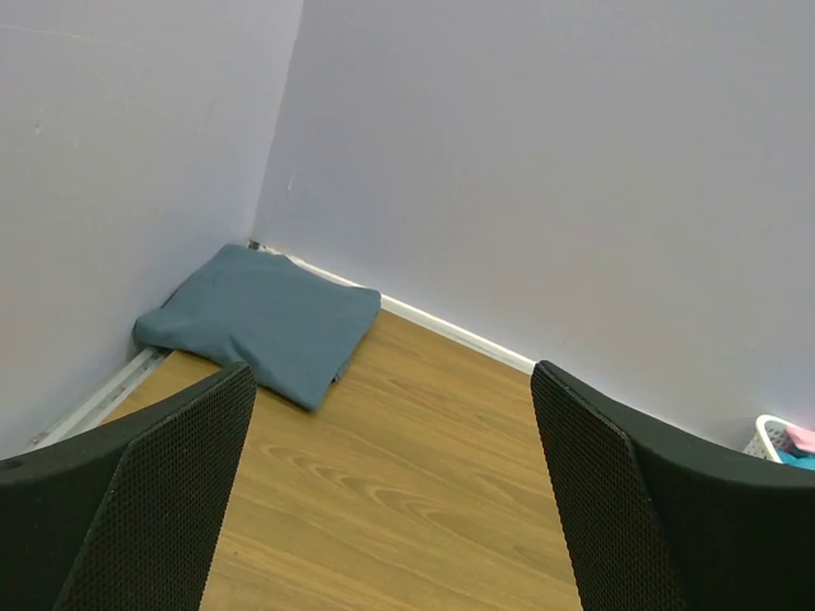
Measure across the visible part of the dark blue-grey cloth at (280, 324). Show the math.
Physical span ≈ 22.5 cm
Edges: (181, 285), (350, 353)
Span in the image = sqrt((350 - 181)^2 + (353 - 285)^2) = 182 px
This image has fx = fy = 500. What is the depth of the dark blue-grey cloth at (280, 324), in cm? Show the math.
Depth = focal length * physical span / span in the image = 500 * 22.5 / 182 = 61.8 cm
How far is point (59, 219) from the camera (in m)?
0.375
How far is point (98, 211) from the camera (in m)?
0.415
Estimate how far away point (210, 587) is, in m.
0.370
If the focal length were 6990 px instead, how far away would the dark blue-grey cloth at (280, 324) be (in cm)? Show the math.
Depth = focal length * physical span / span in the image = 6990 * 22.5 / 182 = 864.1 cm
